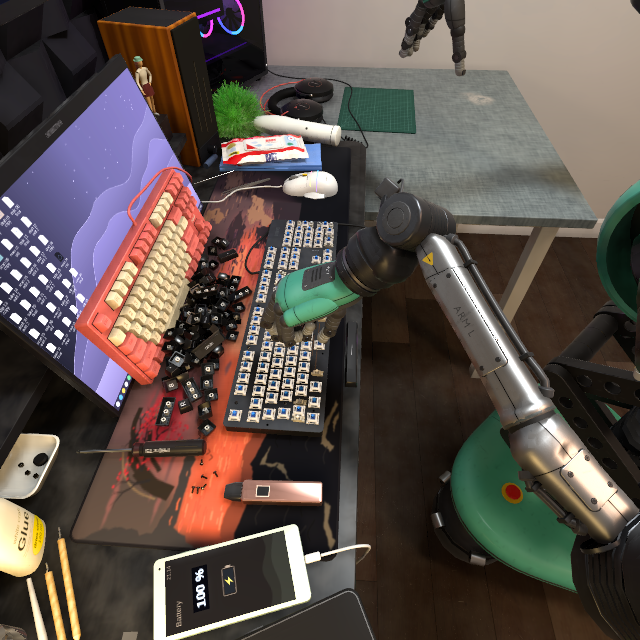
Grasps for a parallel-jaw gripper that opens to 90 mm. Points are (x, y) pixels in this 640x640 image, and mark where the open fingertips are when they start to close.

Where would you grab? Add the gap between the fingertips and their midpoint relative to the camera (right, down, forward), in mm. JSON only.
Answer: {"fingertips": [[273, 515], [276, 474]], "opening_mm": 47, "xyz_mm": [-53, 204, 499]}

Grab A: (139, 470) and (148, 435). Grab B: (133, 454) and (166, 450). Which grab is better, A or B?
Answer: A

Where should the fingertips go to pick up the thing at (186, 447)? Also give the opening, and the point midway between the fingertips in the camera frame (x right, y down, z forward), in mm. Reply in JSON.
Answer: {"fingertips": [[139, 468], [147, 437]], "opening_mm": 41, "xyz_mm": [-221, 166, 532]}

